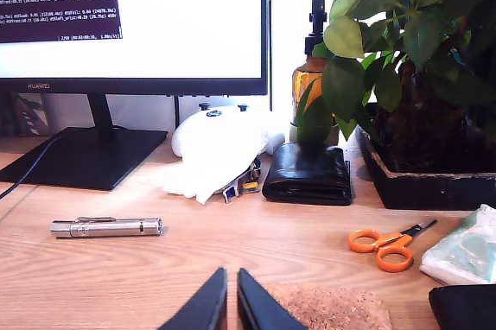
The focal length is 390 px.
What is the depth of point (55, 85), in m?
0.472
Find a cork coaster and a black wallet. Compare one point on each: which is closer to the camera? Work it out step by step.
Cork coaster: pixel (351, 320), depth ≈ 27.9 cm
Black wallet: pixel (304, 175), depth ≈ 42.9 cm
Comparison: 27.9 < 42.9
Closer: cork coaster
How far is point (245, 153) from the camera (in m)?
0.454
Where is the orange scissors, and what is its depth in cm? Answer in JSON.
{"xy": [398, 240], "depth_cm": 34.8}
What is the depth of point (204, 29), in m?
0.394
